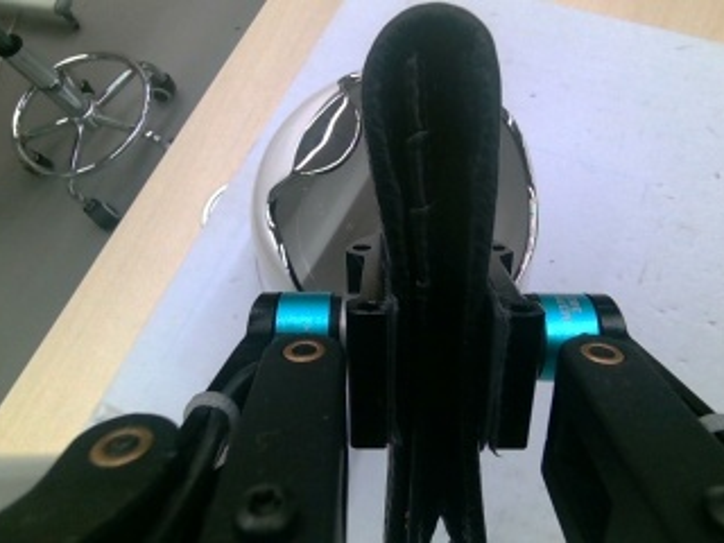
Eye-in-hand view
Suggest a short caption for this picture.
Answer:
Gripper holding a folded black item
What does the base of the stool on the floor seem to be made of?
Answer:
It seems to be made of shiny, chrome-like metal.
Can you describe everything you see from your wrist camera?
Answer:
My black gripper, which has bright blue cylindrical parts on both sides, is holding a dark folded item with stitching along it. Behind it, a round, shiny object rests on a white sheet on a light wooden table. A wheeled stool base stands on the grey floor at the upper left.
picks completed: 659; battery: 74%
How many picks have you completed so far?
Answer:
I have completed 659 picks so far.
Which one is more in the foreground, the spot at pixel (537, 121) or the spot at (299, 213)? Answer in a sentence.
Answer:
Between the spot at pixel (537, 121) and the spot at (299, 213), the lens is nearest to the spot at (299, 213).
